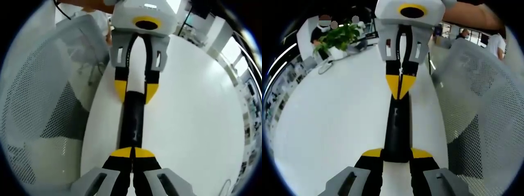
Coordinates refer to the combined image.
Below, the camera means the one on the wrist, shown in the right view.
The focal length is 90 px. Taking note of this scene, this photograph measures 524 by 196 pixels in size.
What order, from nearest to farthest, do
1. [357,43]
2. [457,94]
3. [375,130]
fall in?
[375,130], [457,94], [357,43]

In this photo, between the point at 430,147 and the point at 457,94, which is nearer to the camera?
the point at 430,147

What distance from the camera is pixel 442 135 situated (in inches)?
5.26

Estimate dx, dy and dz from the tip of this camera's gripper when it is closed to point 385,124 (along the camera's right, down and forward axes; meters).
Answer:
(-0.019, -0.015, 0.031)

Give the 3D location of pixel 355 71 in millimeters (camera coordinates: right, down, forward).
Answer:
(-168, -131, 299)

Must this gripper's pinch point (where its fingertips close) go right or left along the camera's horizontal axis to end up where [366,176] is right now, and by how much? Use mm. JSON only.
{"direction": "left", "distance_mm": 22}

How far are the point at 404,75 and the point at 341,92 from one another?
0.682 ft

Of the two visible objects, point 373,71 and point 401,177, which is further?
point 373,71

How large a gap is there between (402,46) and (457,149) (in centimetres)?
61.8

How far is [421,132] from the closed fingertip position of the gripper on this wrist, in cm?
4.8

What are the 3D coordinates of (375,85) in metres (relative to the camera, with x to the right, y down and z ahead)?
(-0.060, -0.053, 0.229)

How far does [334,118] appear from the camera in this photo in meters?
0.165

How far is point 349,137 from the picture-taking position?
0.139 m

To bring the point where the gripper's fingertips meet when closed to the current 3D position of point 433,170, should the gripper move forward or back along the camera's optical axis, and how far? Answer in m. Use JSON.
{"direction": "back", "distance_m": 0.073}

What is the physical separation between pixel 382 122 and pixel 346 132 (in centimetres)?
7.8

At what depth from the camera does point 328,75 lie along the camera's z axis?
0.330m

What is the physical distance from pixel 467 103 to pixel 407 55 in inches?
7.00

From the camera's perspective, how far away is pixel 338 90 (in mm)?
232

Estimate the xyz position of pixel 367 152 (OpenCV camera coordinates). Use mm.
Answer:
(-35, 56, 86)

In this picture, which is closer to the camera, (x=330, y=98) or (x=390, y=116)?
(x=390, y=116)

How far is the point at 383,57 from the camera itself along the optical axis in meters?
0.113

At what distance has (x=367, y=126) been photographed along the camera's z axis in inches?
6.05

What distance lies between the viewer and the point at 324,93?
23.2 centimetres

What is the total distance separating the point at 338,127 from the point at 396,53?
18.0cm

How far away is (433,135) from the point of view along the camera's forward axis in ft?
0.447

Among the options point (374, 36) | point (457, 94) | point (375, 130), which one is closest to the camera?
point (375, 130)

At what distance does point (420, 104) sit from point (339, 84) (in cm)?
27.2
